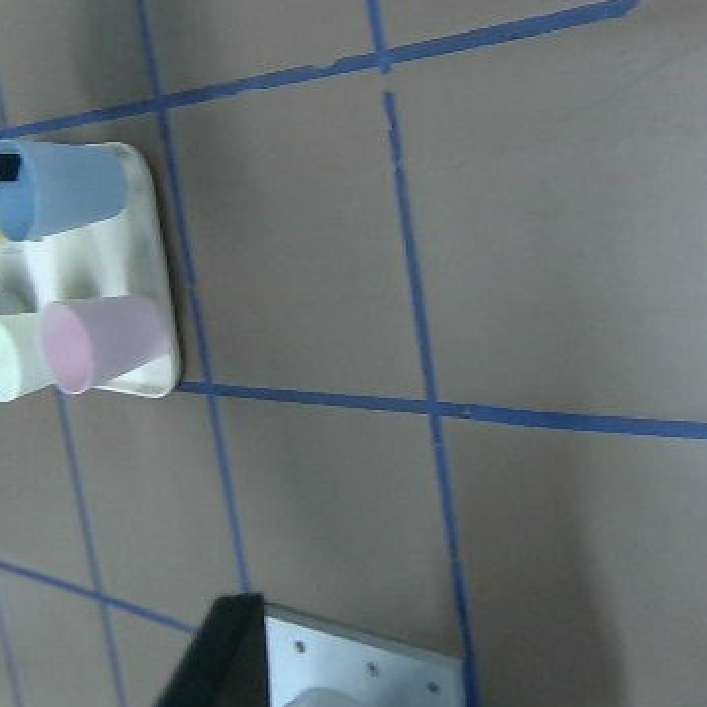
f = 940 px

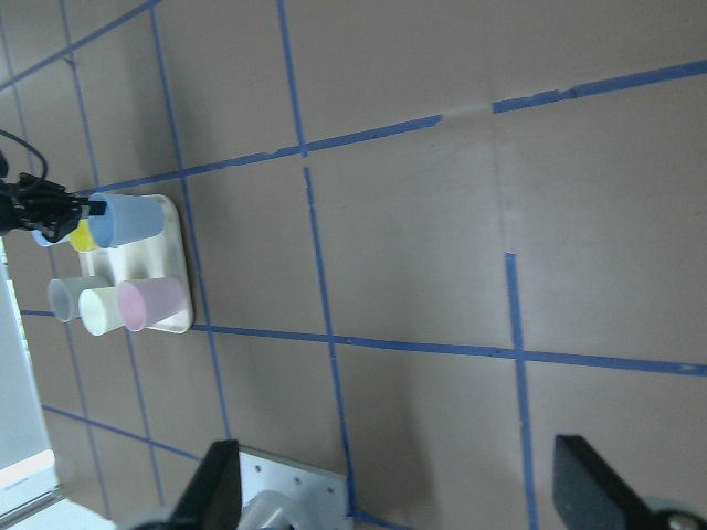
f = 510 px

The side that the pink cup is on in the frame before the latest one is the left.
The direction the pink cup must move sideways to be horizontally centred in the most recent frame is right.
